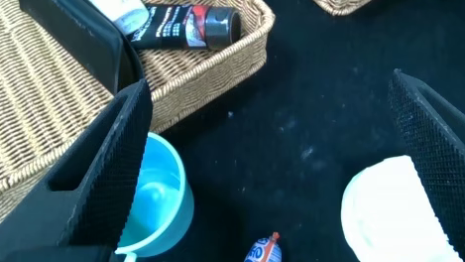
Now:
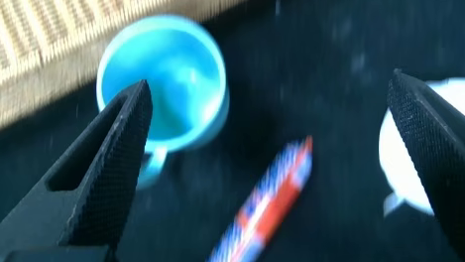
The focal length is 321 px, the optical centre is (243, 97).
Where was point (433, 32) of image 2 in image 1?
[364, 119]
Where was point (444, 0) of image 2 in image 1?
[366, 93]
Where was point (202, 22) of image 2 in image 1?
[163, 133]
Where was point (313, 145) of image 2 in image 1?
[280, 238]
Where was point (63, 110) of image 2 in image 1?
hidden
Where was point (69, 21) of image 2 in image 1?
[35, 146]
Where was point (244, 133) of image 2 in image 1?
[211, 235]
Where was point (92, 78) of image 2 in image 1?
hidden
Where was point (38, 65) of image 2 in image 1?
[1, 186]
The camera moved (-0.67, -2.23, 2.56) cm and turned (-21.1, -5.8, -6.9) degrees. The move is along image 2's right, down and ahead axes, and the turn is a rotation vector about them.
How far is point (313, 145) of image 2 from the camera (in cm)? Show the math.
In image 1: (280, 238)
Lens distortion: small
Corrected for the turn = (280, 238) rotated by (21.1, 5.8, 6.9) degrees = (300, 118)
Disparity in y = 118 − 145 = -27 px
Pixels from centre = 118 − 97 = 21 px
Depth = (focal length × move down − pixels from centre × move ahead) / disparity = (321 × (-2.23) − 21 × 2.56) / (-27) = (-715.83 − 53.76) / (-27) = -769.59 / (-27) = 28.5 cm
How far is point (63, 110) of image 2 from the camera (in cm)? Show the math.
In image 1: hidden, so can't triangulate
Depth ≈ 28.7 cm
